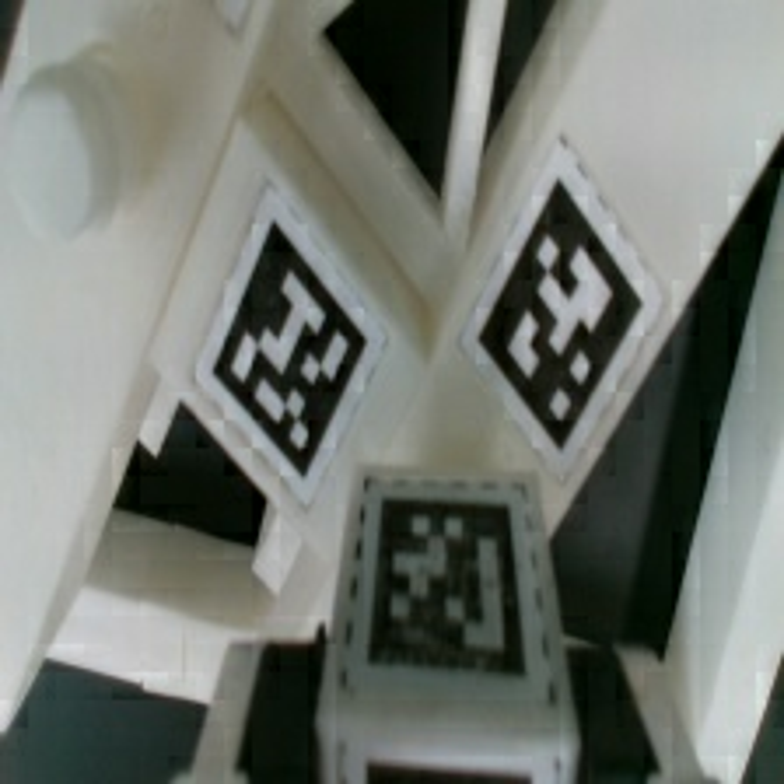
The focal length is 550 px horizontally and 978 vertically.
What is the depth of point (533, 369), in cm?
10.2
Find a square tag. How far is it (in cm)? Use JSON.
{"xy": [288, 355], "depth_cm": 10.3}
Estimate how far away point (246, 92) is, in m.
0.095
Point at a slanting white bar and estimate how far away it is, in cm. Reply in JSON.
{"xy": [481, 40], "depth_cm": 10.2}
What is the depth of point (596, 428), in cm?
10.5
